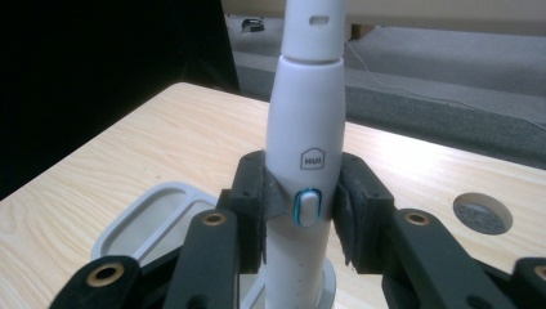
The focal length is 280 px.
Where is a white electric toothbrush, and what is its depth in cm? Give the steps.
Pixel: (305, 147)
Endpoints: (265, 154), (341, 154)
Span in pixels = 341 - 265 = 76 px
Actual span: about 2.4 cm
Distance from the camera = focal length * actual span / span in pixels = 280 * 2.4 / 76 = 8.8 cm
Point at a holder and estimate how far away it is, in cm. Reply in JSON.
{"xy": [138, 222], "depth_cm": 20.1}
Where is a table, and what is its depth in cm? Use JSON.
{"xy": [482, 213], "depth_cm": 29.2}
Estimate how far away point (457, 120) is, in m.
1.301
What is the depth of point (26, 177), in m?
0.874
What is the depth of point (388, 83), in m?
1.588
